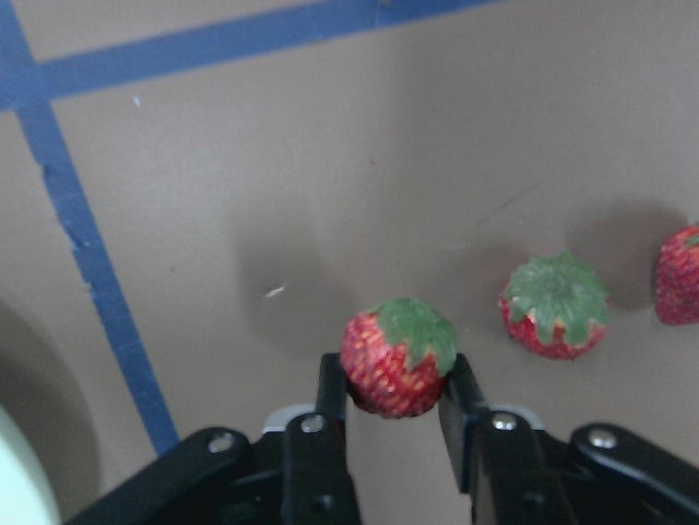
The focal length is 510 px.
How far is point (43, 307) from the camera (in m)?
0.157
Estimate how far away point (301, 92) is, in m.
0.144
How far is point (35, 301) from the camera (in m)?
0.156
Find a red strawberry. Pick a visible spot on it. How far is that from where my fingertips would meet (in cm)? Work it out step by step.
Where the fingertips would meet: at (395, 385), depth: about 15.9 cm
Red strawberry: at (678, 263), depth: about 15.5 cm
Forward = object depth - fingertip depth = 15.5 - 15.9 = -0.4 cm
Right of the fingertips: about 8.6 cm
Down from the fingertips: about -3.8 cm
Total distance = sqrt(forward^2 + right^2 + down^2) = sqrt((-0.4)^2 + 8.6^2 + (-3.8)^2) = 9.4 cm
